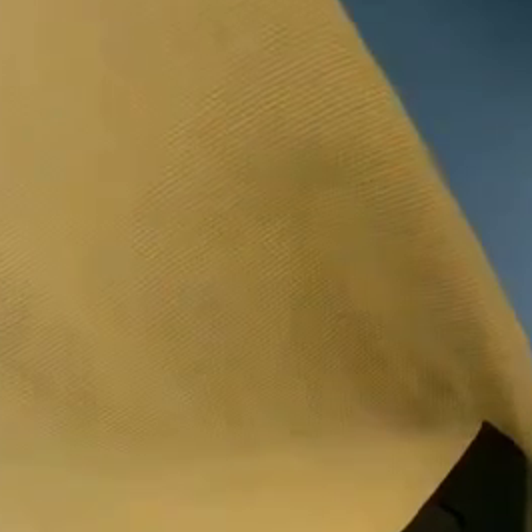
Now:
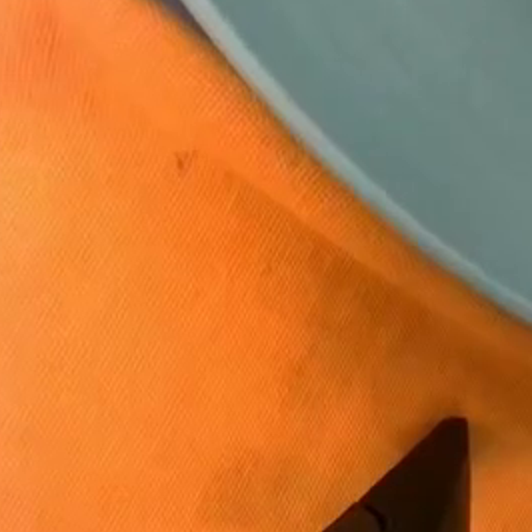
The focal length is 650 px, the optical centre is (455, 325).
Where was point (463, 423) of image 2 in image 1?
on the gripper
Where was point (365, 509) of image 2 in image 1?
on the gripper
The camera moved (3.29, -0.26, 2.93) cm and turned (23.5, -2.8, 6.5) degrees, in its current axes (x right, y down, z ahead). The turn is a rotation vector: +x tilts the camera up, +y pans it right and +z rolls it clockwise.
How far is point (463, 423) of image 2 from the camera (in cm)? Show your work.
Same point in image 1: it moves with the camera, so can't triangulate
Estimated depth: about 10.2 cm
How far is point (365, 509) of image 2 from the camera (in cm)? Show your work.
Same point in image 1: it moves with the camera, so can't triangulate
Estimated depth: about 7.3 cm
